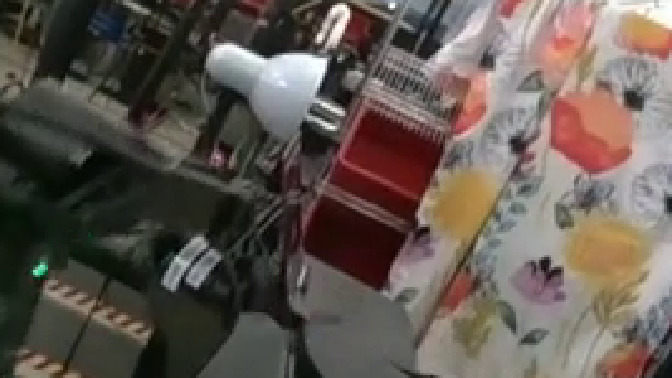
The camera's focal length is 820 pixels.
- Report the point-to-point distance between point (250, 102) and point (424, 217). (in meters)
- 1.60 m
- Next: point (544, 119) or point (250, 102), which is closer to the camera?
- Point (250, 102)
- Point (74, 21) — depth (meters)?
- 1.18 m
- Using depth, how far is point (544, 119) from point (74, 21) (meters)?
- 1.80 m
